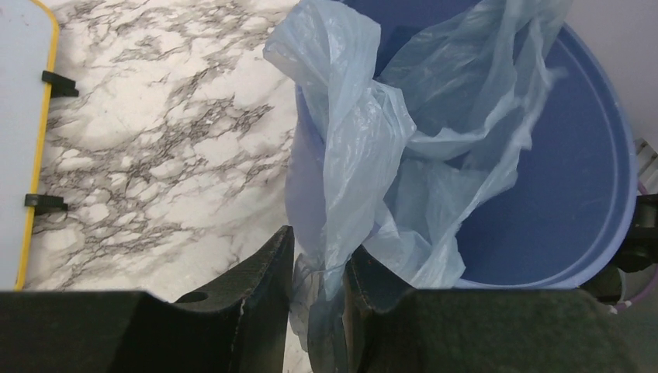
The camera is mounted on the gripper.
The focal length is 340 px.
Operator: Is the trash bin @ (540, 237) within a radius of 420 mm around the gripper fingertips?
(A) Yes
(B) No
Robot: (A) Yes
